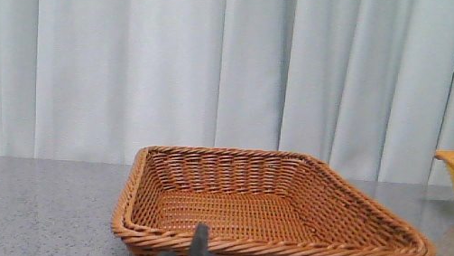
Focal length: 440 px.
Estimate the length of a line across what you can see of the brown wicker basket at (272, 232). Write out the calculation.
Actual size ~ 23.9 cm
Edges: (113, 215), (429, 241)
Size in pixels = sqrt((429 - 113)**2 + (241 - 215)**2) = 317 px
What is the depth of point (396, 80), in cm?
78.1
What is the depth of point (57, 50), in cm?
73.5
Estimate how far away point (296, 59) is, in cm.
74.0
